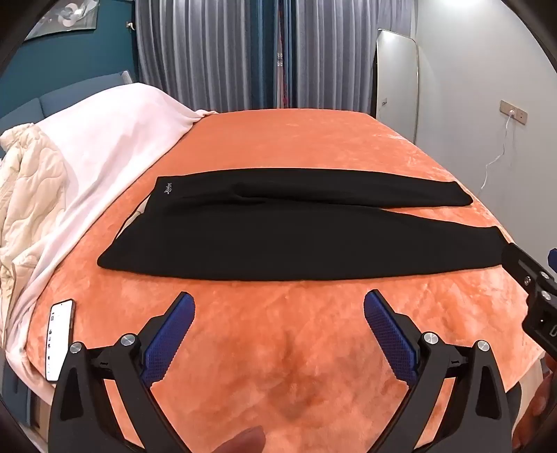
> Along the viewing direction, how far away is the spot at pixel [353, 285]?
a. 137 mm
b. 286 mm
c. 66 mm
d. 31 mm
b.
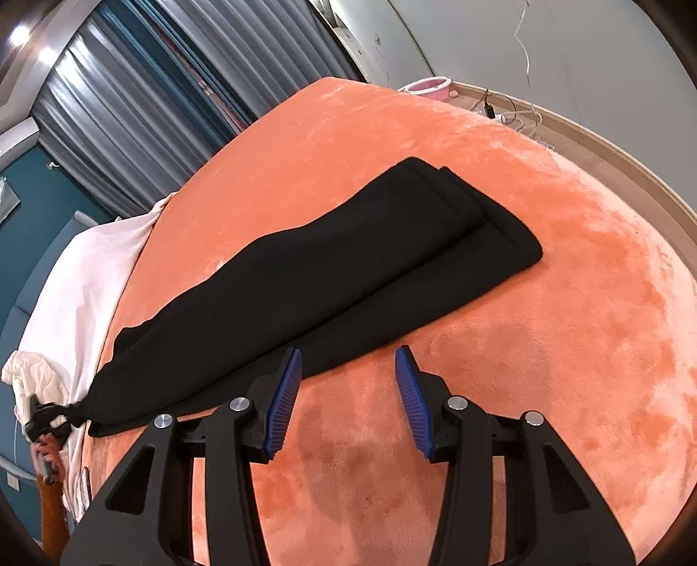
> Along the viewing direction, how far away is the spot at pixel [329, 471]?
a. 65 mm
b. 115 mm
b.
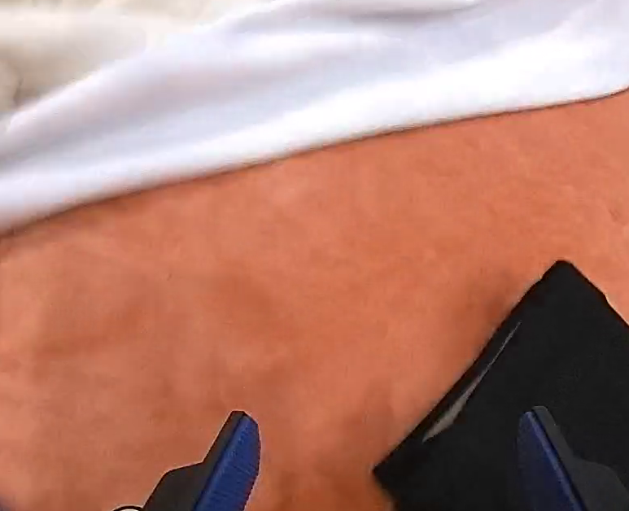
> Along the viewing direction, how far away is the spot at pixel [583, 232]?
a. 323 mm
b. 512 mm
a.
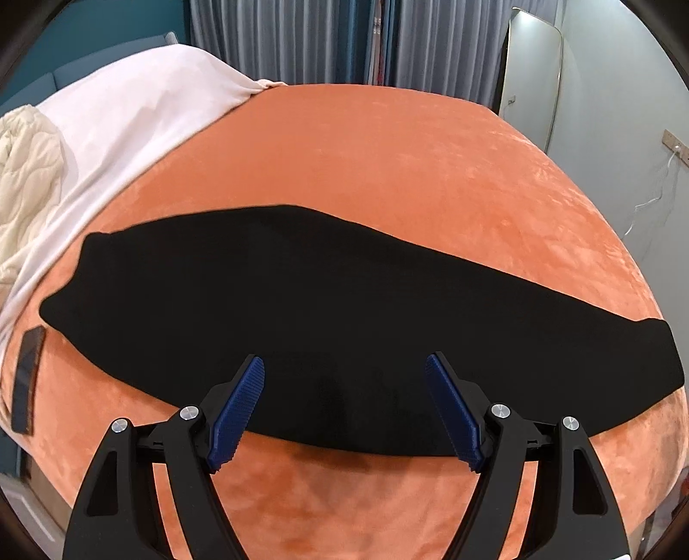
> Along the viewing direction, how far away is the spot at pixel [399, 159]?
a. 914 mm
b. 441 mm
b.
